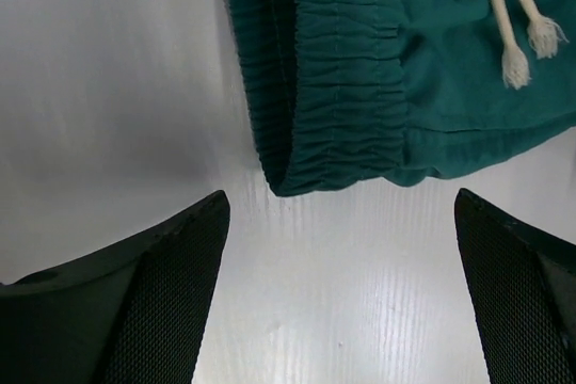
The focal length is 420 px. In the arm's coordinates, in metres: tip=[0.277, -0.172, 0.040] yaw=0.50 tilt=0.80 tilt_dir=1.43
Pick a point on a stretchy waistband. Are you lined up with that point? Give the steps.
Stretchy waistband: at (330, 51)
Where the gripper would land if it went straight down: (330, 194)
Offset right in the image ≈ -0.002 m
Offset up in the image ≈ 0.051 m
Image right, in the arm's axes = (cos(yaw), sin(yaw)) = (cos(0.50), sin(0.50)) = (0.878, 0.479)
Image up, in the arm's axes = (-sin(yaw), cos(yaw)) = (-0.479, 0.878)
Move = offset right · image right + offset up · image up = -0.002 · (0.878, 0.479) + 0.051 · (-0.479, 0.878) = (-0.026, 0.044) m
Goal = tip + move = (0.277, -0.172) + (-0.026, 0.044) = (0.251, -0.128) m
Distance to move = √((-0.026)² + 0.044²) = 0.051 m
Lined up (within 0.02 m)? 0.051 ≥ 0.02, so no
